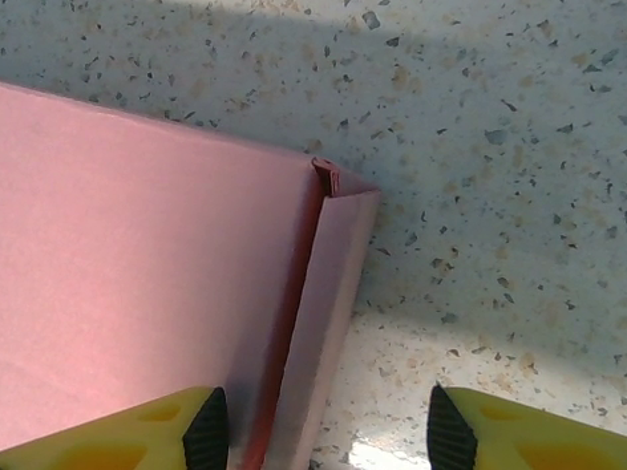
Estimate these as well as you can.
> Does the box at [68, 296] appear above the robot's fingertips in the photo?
Yep.
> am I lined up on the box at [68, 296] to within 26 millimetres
Nope.
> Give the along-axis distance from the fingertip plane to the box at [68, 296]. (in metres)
0.020 metres from the fingertips.
